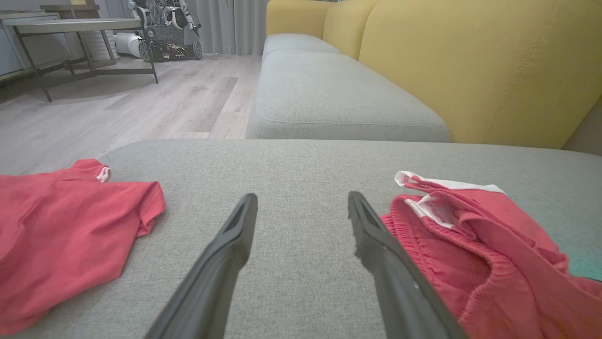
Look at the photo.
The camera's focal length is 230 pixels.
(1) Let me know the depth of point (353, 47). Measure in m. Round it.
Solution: 1.5 m.
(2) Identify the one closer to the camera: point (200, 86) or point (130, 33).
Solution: Point (200, 86).
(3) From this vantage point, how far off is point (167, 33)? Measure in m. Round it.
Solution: 2.6 m.
